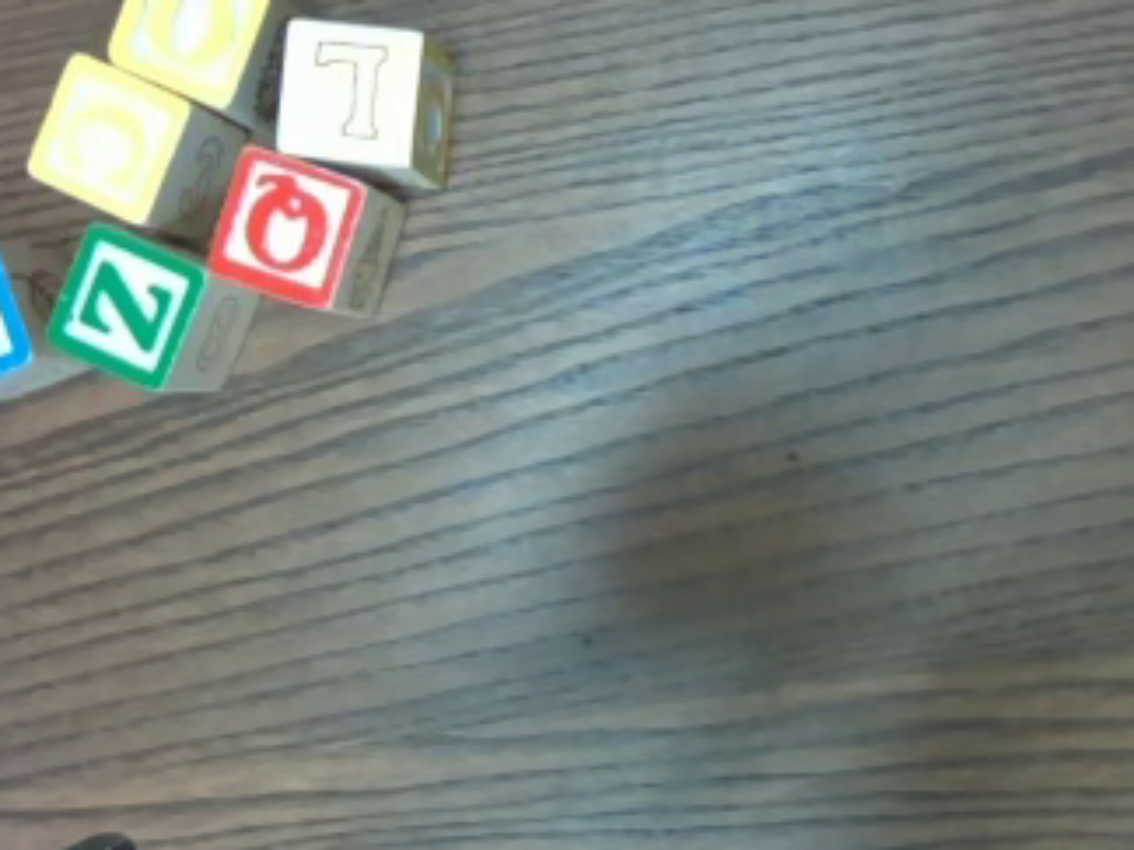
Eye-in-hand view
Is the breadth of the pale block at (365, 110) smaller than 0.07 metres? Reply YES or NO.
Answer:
YES
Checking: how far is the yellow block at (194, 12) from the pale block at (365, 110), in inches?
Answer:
My estimate is 1.7 inches.
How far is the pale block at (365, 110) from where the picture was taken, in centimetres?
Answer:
Estimated at 24.7 centimetres.
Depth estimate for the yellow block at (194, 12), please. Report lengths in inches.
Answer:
9.7 inches from the camera.
